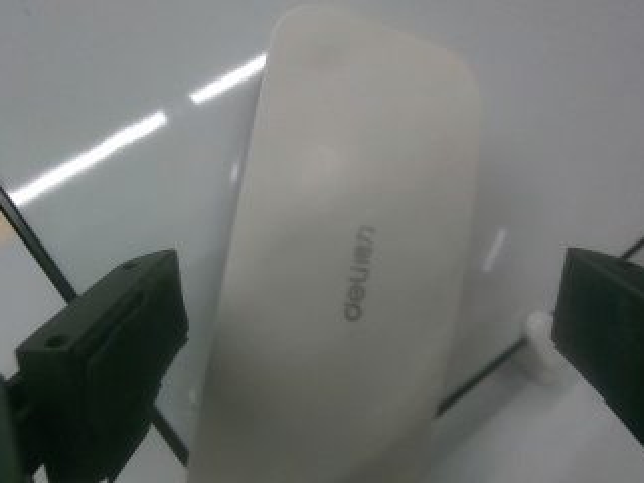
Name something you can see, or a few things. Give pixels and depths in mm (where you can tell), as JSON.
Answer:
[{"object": "white eraser", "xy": [353, 264]}, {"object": "upright whiteboard", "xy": [606, 91], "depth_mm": 175}]

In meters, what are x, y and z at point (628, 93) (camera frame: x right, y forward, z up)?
(0.128, 0.179, 0.062)

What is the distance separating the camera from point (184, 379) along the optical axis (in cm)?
12.6

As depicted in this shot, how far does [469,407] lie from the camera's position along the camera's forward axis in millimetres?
173

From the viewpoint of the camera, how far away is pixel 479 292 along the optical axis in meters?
0.157

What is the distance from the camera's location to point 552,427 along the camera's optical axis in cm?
16.4

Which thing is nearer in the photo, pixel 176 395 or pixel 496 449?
pixel 176 395

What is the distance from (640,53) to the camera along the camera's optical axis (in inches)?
7.17

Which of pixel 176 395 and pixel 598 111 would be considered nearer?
pixel 176 395

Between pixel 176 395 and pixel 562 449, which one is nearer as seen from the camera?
pixel 176 395

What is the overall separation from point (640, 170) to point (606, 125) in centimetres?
2.6

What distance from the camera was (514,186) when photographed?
6.33 inches

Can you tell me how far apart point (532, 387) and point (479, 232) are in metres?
0.070

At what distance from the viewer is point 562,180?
0.168m

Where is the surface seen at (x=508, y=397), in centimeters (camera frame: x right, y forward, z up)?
(7.4, 17.3, -6.2)

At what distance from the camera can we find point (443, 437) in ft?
0.550

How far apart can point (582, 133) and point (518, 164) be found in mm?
35
